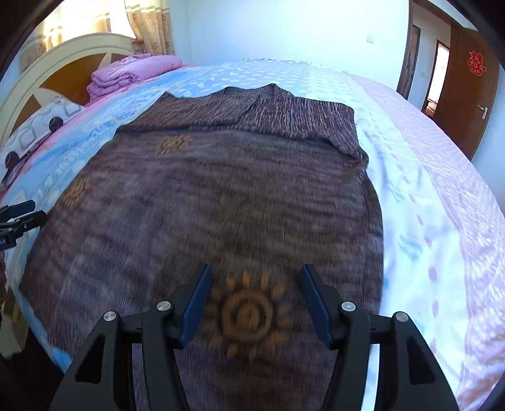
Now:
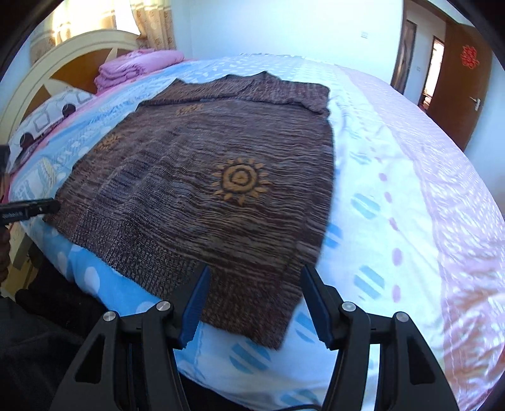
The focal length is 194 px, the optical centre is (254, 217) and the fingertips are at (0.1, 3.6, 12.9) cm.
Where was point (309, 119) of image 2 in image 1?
[342, 171]
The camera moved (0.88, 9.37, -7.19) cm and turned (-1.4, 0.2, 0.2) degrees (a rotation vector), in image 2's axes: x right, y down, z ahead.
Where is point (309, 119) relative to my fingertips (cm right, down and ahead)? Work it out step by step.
In image 1: (342, 171)
Lens distortion: too large to triangulate
Depth by eye ≈ 25.5 cm
Right of the camera ≈ 8.3 cm
Down from the camera ≈ -14.6 cm
Offset = (right, down, depth) - fingertips = (8.3, -14.6, 25.5) - (0.1, 3.6, 12.9) = (8.2, -18.2, 12.6) cm
If I closed now, would that point be between the fingertips? no
